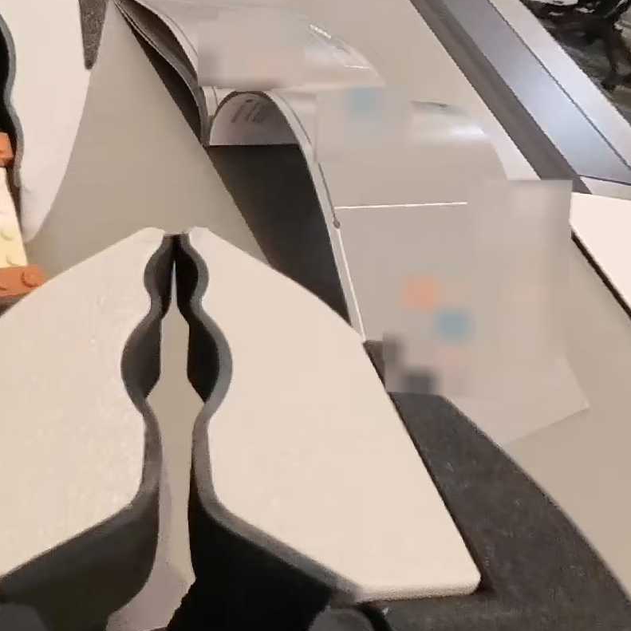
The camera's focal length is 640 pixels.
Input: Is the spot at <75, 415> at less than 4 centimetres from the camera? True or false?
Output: false
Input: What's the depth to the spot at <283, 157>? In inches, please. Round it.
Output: That's 12 inches.
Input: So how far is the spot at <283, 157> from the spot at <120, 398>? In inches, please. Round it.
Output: ~9 inches
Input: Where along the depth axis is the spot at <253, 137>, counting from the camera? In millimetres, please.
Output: Estimated at 285 millimetres.
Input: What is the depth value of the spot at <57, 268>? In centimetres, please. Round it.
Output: That's 19 centimetres.
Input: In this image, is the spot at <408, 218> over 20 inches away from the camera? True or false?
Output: false
